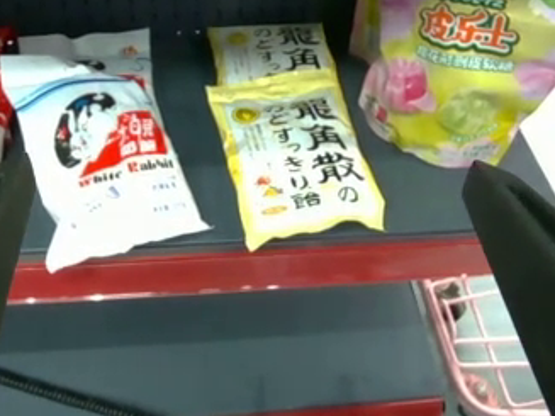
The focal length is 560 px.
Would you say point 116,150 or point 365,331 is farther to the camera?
point 365,331

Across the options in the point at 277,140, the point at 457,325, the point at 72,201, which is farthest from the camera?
the point at 457,325

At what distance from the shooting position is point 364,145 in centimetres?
54.9

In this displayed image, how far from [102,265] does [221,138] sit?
167 millimetres

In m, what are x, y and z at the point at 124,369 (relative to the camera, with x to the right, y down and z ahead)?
(-0.208, 0.219, 0.737)

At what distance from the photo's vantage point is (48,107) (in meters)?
0.447

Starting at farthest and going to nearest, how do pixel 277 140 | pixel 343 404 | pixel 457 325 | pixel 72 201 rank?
pixel 457 325 → pixel 343 404 → pixel 277 140 → pixel 72 201

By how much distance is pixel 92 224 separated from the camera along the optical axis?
41.6 cm

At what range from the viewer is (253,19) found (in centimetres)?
61.4

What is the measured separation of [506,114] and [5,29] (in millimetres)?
497

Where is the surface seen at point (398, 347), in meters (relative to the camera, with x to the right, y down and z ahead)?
(0.165, 0.195, 0.808)

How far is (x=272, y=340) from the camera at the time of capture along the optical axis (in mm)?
790

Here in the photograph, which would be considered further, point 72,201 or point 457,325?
point 457,325

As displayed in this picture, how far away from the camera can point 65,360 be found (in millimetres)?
731

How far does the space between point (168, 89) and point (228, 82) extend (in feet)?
0.201

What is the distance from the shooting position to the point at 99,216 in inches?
16.52

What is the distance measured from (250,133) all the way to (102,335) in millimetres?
415

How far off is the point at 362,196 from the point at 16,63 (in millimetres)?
320

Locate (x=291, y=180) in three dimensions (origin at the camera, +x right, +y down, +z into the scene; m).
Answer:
(0.010, -0.023, 0.486)

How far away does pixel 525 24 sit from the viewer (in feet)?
1.444

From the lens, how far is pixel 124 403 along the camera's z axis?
0.712 m

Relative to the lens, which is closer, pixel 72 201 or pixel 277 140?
pixel 72 201

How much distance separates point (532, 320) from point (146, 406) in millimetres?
684
